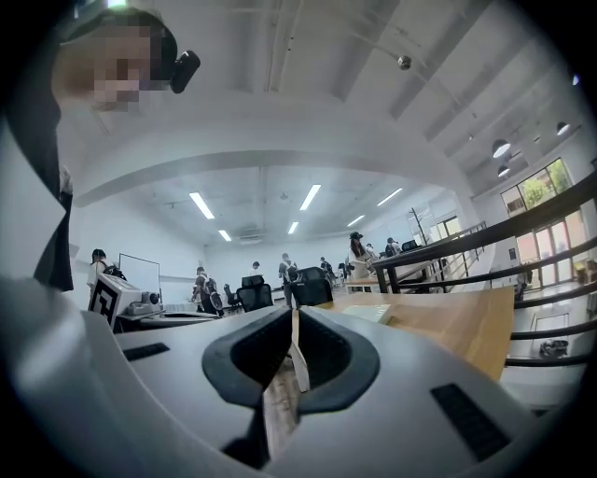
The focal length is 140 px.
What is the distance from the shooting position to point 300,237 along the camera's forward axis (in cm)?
632.9

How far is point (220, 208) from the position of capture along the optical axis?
408.1 cm

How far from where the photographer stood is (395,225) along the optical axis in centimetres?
525.8

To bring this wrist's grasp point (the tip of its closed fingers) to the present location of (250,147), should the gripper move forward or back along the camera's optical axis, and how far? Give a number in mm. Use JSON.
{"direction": "forward", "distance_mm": 1040}

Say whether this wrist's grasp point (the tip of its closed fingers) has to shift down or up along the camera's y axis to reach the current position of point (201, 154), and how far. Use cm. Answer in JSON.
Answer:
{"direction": "up", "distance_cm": 79.6}

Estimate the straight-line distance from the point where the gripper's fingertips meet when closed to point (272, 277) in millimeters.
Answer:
5897

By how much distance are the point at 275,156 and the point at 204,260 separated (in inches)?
227.48

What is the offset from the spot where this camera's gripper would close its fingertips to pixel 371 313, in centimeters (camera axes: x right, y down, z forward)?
(36.1, 31.2, 46.9)

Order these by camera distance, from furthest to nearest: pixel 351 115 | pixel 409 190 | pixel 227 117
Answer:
pixel 409 190 > pixel 351 115 > pixel 227 117

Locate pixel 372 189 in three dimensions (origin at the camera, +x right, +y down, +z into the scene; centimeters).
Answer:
(299.0, -184.3, 504.0)

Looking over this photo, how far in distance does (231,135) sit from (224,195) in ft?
9.215

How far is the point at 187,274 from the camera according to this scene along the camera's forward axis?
4309mm

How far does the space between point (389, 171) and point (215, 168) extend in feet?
7.464

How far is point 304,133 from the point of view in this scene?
1354 millimetres

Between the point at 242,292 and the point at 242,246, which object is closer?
the point at 242,292

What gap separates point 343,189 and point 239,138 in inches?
165.56

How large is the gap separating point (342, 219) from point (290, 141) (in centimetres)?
553.2

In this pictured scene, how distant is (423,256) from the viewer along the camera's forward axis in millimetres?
747

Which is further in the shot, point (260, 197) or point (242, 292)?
point (260, 197)

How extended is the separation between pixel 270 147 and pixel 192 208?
3.769 m

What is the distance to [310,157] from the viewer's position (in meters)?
1.367

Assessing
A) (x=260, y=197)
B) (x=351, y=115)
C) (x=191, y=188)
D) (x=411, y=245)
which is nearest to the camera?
(x=351, y=115)

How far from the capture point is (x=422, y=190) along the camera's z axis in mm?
4169

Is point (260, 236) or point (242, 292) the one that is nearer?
point (242, 292)

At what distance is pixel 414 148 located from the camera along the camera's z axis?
2178 mm

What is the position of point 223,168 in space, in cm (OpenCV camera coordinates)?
(-74.7, -69.0, 125.3)

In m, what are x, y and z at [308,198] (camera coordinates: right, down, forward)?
(0.286, -0.979, 3.534)
